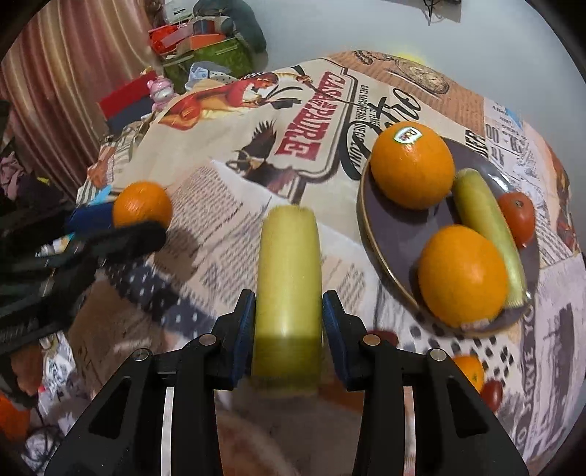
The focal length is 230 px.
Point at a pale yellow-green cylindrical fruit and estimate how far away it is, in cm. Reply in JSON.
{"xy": [288, 321], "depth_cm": 9.8}
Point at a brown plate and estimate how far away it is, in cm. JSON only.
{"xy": [397, 232], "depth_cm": 14.7}
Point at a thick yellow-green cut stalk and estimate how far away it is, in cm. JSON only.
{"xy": [477, 205], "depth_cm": 12.0}
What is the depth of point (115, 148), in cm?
45.4
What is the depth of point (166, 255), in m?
0.152
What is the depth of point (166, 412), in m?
0.093
